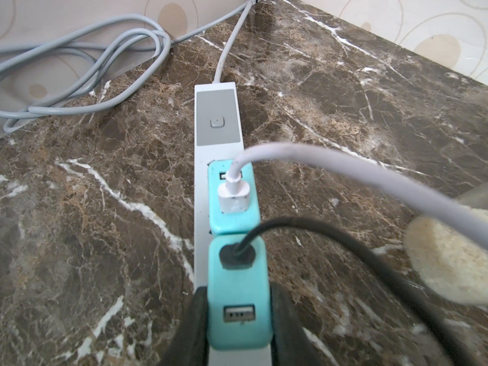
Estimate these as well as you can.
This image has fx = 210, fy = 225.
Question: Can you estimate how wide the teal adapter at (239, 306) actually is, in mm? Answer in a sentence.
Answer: Side to side, the width of the teal adapter at (239, 306) is about 25 mm.

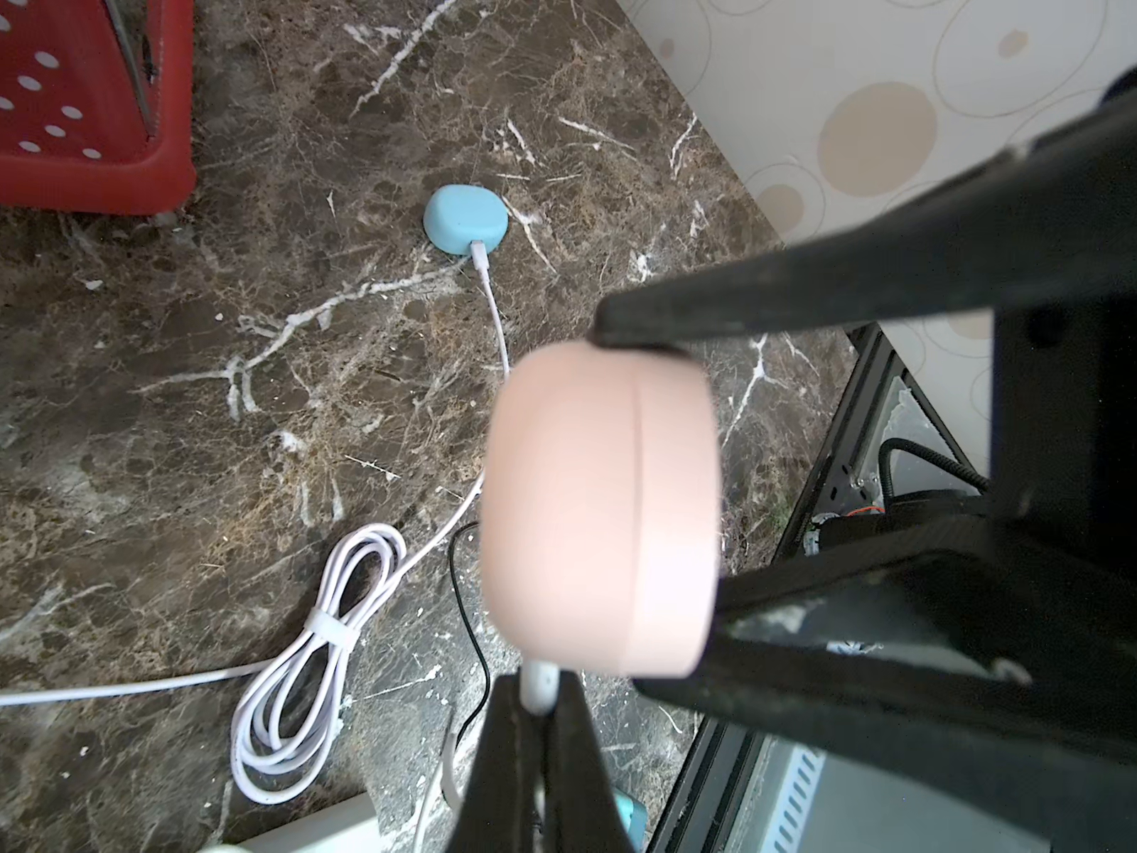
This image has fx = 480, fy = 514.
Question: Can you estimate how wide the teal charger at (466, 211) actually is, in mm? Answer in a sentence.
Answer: Side to side, the width of the teal charger at (466, 211) is about 59 mm.

